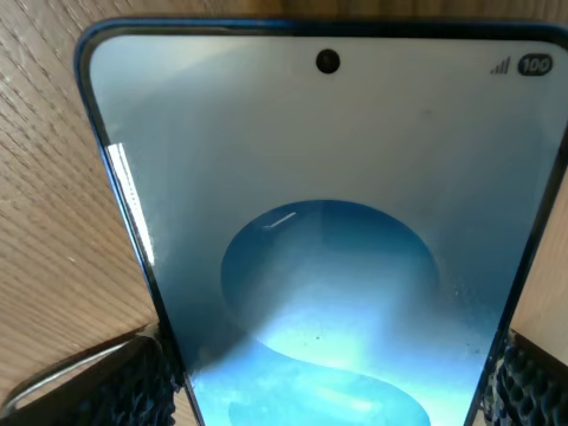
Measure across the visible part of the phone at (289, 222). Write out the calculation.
Actual span ≈ 8.1 cm
Edges: (126, 222), (544, 222)
Apparent span = 544 - 126 = 418 px
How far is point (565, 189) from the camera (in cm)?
21.2
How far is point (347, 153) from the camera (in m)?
0.067
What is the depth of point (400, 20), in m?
0.114
